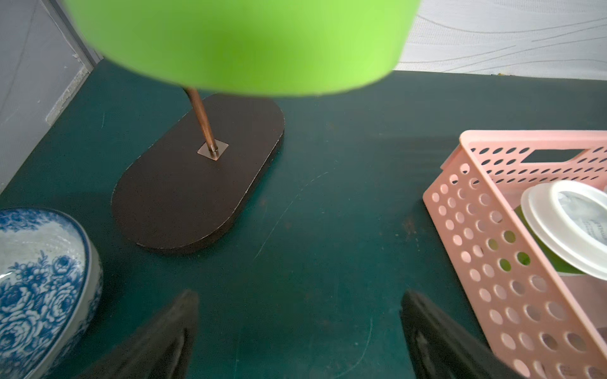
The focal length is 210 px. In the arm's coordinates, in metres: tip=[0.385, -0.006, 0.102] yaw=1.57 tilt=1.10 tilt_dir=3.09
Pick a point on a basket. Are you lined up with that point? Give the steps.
Basket: pixel (486, 209)
Spot straight below the gripper: (289, 324)
Offset right in the picture ≈ 0.146 m
Offset up in the picture ≈ 0.066 m
Picture right, in the arm's axes = (cos(yaw), sin(yaw)) = (cos(1.57), sin(1.57)) = (0.001, 1.000)
Picture up, in the arm's axes = (-sin(yaw), cos(yaw)) = (-1.000, 0.001)
Move = offset right · picture right + offset up · picture up = 0.146 · (0.001, 1.000) + 0.066 · (-1.000, 0.001) = (-0.066, 0.146) m
New position = tip + move = (0.385, -0.006) + (-0.066, 0.146) = (0.319, 0.140) m
Distance to move = √((-0.066)² + 0.146²) = 0.160 m
Lined up (within 0.02 m)? 0.160 ≥ 0.02, so no
